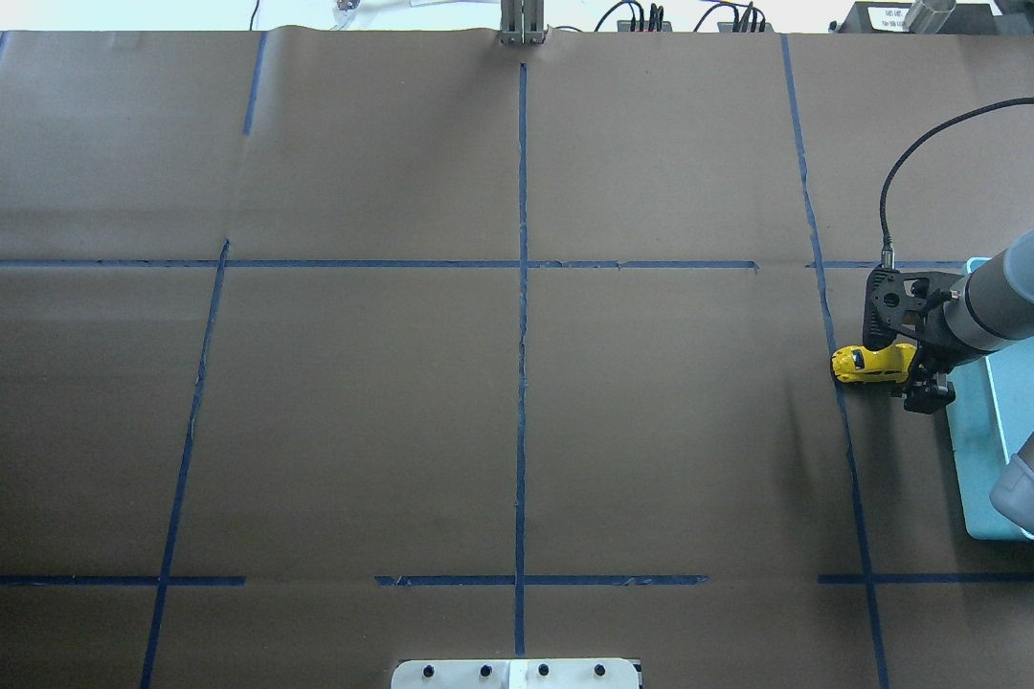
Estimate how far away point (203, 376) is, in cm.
83.6
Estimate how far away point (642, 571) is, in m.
0.763
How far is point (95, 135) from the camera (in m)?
0.972
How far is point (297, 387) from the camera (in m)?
0.833
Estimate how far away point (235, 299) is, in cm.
87.5
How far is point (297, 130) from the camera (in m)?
0.974
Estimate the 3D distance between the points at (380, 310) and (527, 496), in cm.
30.5
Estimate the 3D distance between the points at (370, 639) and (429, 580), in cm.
8.6
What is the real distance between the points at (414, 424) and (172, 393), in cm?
30.2
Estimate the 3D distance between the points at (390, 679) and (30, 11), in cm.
130.1
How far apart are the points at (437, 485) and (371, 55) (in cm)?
66.6
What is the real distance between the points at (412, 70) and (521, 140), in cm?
21.2
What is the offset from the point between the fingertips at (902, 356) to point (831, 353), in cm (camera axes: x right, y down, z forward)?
-6.4, -0.3, 4.8
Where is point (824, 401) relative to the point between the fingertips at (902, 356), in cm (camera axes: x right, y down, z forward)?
-8.2, 5.6, 2.7
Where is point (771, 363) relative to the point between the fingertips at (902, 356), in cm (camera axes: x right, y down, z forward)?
-14.0, 0.9, 5.1
